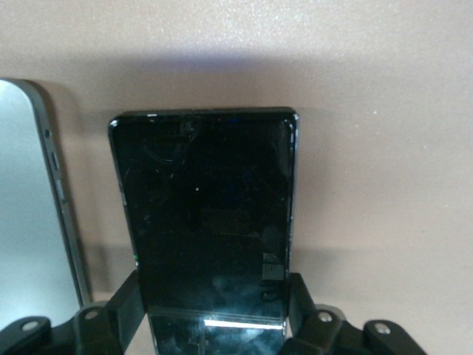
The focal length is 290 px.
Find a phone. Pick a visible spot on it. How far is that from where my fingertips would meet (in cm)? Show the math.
Where the fingertips would meet: pixel (219, 282), depth ~ 16.4 cm
Phone: pixel (205, 175), depth ~ 11.1 cm
Forward = object depth - fingertip depth = 11.1 - 16.4 = -5.3 cm
Right of the fingertips ~ -0.2 cm
Down from the fingertips ~ -6.1 cm
Straight-line distance = sqrt(forward**2 + right**2 + down**2) = sqrt((-5.3)**2 + (-0.2)**2 + (-6.1)**2) = 8.1 cm
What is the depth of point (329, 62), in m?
0.112
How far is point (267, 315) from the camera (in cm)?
13.6
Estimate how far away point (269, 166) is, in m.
0.108
